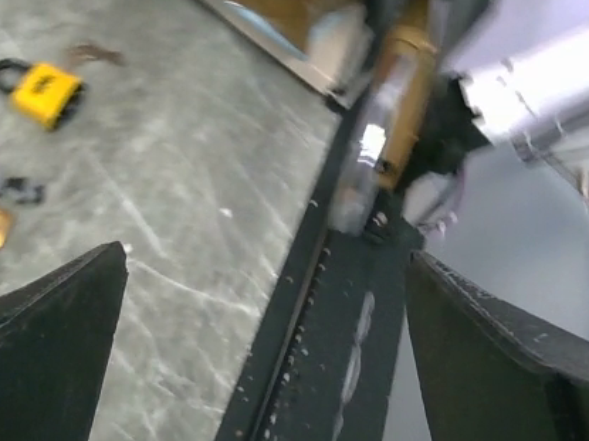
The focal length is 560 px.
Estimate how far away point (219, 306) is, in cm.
47.9
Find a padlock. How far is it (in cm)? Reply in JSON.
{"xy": [47, 92], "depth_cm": 43.9}
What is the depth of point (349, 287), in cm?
57.0
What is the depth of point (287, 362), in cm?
49.4
